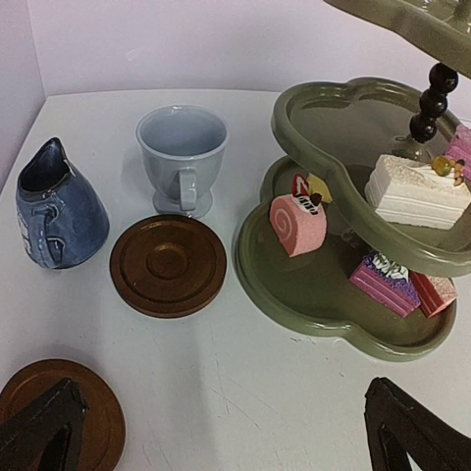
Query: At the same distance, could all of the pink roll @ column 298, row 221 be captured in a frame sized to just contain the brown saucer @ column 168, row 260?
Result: yes
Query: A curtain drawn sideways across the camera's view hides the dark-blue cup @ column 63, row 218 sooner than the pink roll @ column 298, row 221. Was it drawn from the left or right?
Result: left
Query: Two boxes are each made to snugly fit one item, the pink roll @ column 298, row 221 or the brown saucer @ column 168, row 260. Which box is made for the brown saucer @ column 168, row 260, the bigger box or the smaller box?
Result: the bigger box
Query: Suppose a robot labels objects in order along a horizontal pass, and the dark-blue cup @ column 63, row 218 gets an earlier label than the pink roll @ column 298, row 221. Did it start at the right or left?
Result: left
